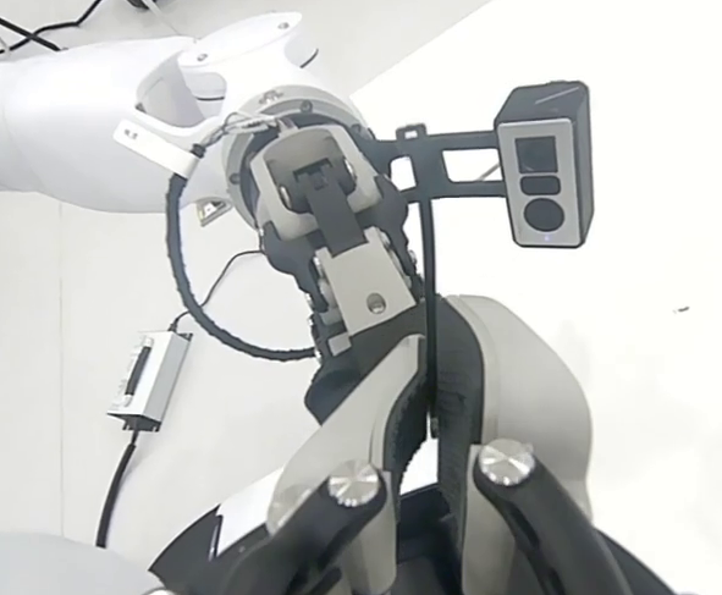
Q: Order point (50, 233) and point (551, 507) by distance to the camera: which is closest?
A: Closer: point (551, 507)
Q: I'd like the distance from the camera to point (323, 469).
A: Roughly 91 millimeters.
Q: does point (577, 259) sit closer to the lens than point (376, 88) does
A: Yes
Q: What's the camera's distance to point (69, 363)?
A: About 1809 millimeters.
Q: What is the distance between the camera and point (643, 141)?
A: I'd say 495 millimeters.
